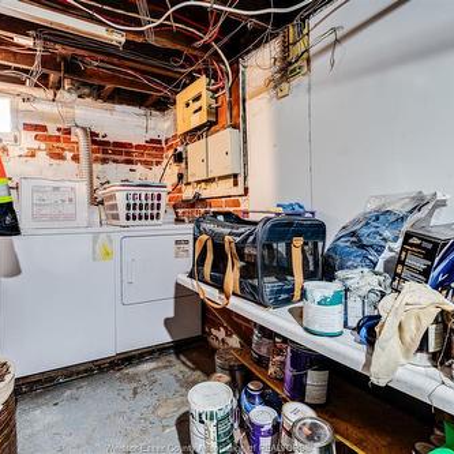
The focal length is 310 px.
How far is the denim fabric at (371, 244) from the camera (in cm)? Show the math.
Edge pixels: (385, 209), (329, 279)
Real size ≈ 33.3 cm
Size in the image = sqrt((385 - 329)^2 + (279 - 209)^2) = 90 px
Depth = focal length * real size / size in the image = 310 * 33.3 / 90 = 114.7 cm
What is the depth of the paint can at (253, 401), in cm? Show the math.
Edge pixels: (246, 384), (247, 421)
Real size ≈ 15.8 cm
Size in the image = sqrt((247 - 246)^2 + (421 - 384)^2) = 37 px
Depth = focal length * real size / size in the image = 310 * 15.8 / 37 = 132.4 cm
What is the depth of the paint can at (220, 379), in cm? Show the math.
Edge pixels: (209, 375), (231, 381)
Real size ≈ 11.2 cm
Size in the image = sqrt((231 - 209)^2 + (381 - 375)^2) = 23 px
Depth = focal length * real size / size in the image = 310 * 11.2 / 23 = 151.0 cm
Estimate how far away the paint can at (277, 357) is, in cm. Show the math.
Edge pixels: (281, 336), (274, 378)
Real size ≈ 18.6 cm
Size in the image = sqrt((281 - 274)^2 + (378 - 336)^2) = 43 px
Depth = focal length * real size / size in the image = 310 * 18.6 / 43 = 134.1 cm
